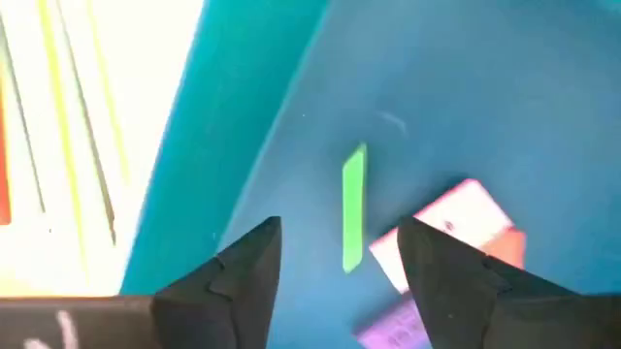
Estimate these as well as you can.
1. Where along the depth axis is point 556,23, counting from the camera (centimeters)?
Close to 10.3 cm.
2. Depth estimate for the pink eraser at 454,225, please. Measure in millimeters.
The pink eraser at 454,225 sits about 119 mm away.
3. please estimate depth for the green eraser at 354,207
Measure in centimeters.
Close to 12.1 cm.
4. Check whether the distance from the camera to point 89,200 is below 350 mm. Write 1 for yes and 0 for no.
1
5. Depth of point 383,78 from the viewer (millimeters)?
Approximately 120 mm.
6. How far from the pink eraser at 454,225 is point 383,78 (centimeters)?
Best guess: 6.3 cm.
